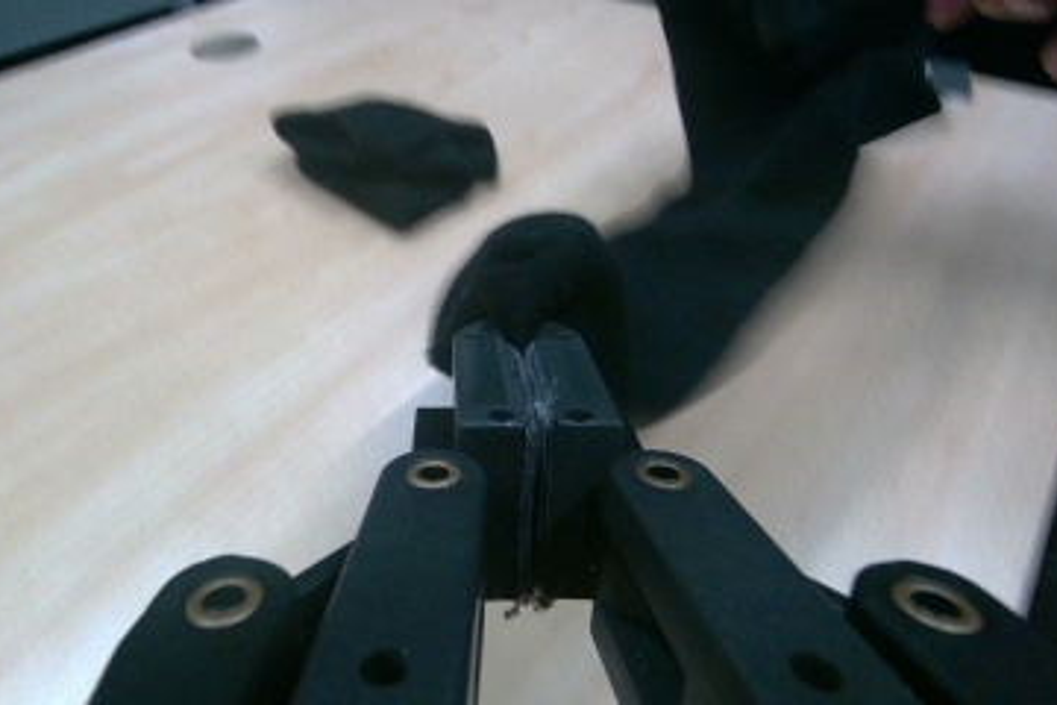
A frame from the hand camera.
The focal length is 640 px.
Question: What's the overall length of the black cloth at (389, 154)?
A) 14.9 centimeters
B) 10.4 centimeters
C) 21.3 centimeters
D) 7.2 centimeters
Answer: B

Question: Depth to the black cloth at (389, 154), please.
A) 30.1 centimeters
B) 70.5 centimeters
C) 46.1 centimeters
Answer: A

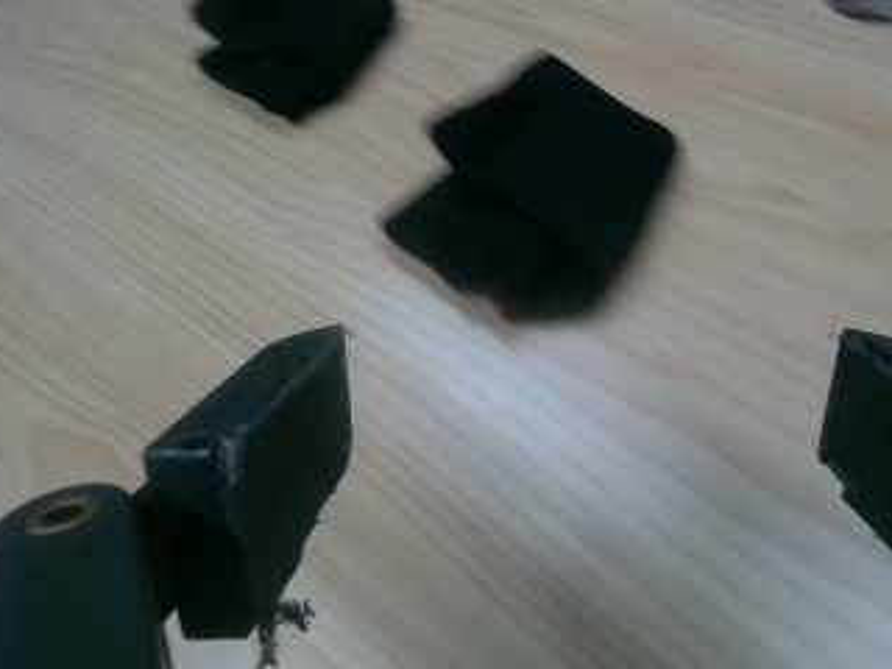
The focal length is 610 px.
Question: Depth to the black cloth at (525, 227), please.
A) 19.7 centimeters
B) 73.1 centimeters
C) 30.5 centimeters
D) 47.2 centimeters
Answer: A

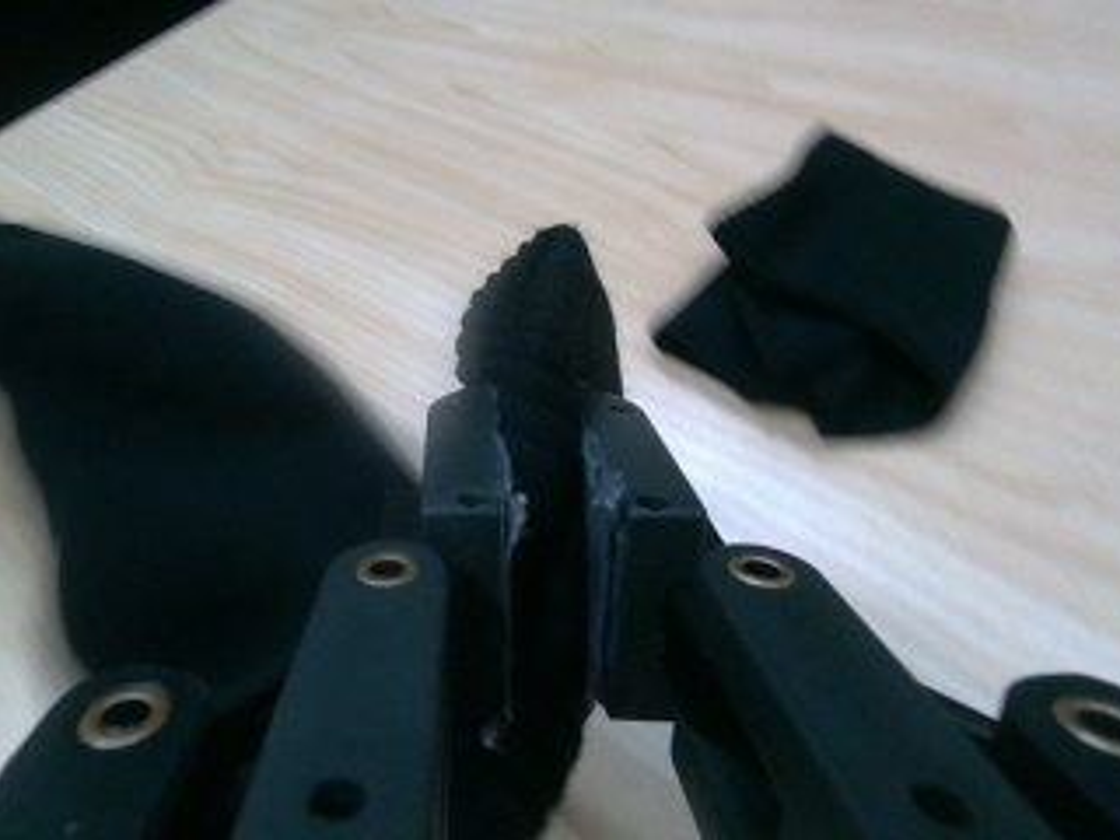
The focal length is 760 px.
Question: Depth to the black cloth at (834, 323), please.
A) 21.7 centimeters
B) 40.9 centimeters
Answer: A

